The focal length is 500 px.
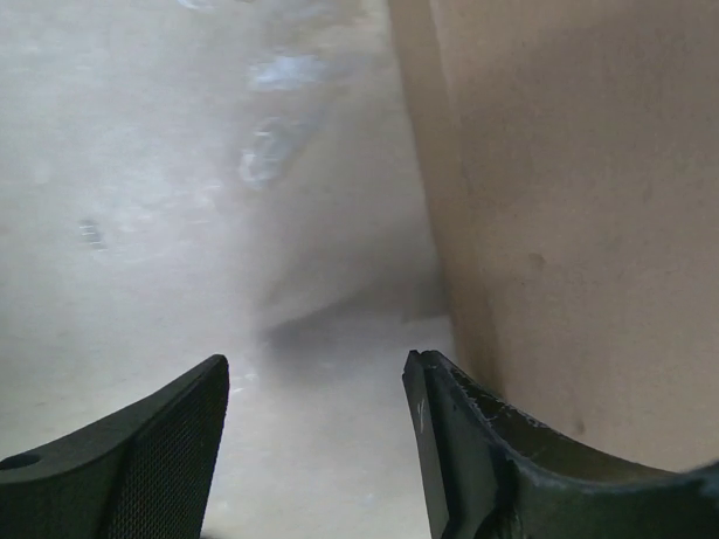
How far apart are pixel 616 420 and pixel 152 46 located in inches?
7.70

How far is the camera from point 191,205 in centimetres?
15.3

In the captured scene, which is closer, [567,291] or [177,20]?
[177,20]

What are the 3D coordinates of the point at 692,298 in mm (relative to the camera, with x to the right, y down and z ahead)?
(111, 10, 167)

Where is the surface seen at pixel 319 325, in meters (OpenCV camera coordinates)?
(-0.013, 0.019, 0.167)

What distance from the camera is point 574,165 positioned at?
5.94 inches

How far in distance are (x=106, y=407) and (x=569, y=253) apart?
16.7cm

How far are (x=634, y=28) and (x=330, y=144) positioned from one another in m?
0.090

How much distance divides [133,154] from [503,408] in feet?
0.403

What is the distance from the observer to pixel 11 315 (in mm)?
164

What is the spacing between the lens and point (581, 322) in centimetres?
16.9

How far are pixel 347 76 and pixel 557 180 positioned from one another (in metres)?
0.070

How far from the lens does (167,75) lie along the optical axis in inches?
5.52

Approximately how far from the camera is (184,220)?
0.506 feet

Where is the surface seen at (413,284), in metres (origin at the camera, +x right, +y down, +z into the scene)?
(0.017, 0.005, 0.163)

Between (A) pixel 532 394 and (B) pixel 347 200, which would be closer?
(B) pixel 347 200

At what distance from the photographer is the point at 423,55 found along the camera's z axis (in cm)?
14.0

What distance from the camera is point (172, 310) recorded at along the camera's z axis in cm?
16.4

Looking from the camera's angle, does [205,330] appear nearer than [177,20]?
No

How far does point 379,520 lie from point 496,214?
128mm

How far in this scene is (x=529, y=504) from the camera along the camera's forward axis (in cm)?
6.1
